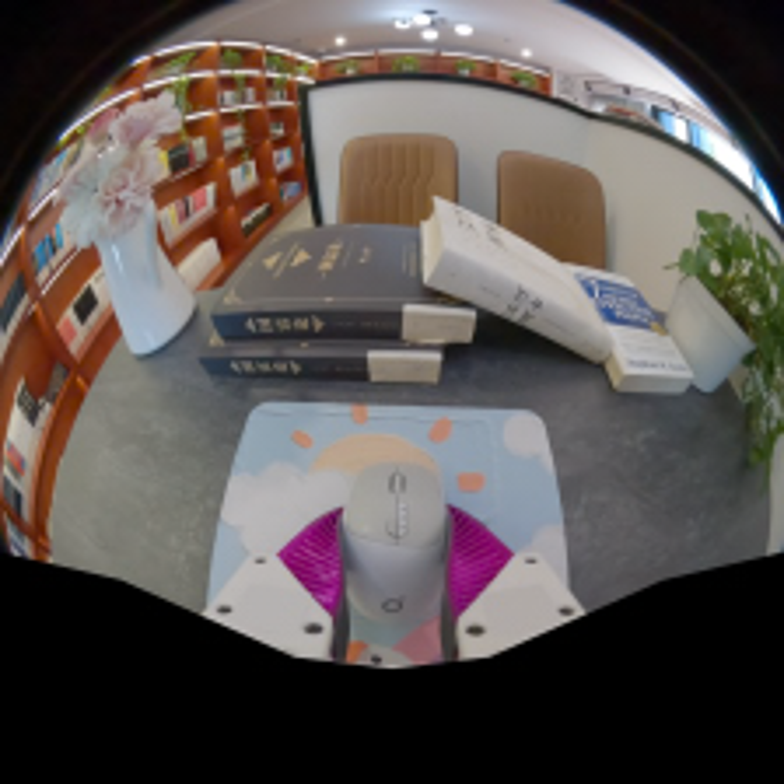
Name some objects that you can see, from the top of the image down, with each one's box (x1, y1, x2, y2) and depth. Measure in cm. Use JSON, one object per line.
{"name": "brown chair", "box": [336, 133, 458, 228], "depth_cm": 87.1}
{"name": "brown chair", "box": [497, 150, 606, 270], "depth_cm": 67.8}
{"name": "white book", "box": [420, 196, 612, 364], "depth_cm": 20.9}
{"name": "thick dark gray book", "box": [214, 224, 476, 343], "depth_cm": 25.5}
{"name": "white book", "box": [567, 266, 693, 396], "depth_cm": 24.2}
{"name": "thick dark gray book", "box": [200, 332, 441, 385], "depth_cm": 25.9}
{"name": "light blue mouse pad", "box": [206, 402, 567, 606], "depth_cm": 22.1}

